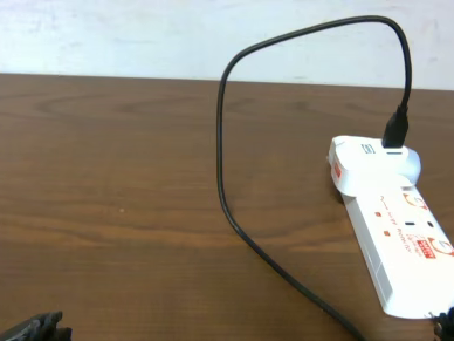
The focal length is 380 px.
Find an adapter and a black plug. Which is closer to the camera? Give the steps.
Adapter: at (424, 282), depth ~ 23.8 cm
Black plug: at (394, 134), depth ~ 30.7 cm
Compare the depths: 23.8 < 30.7
Answer: adapter
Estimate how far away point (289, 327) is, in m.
0.240
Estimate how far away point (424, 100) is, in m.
0.540
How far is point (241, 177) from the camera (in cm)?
37.0
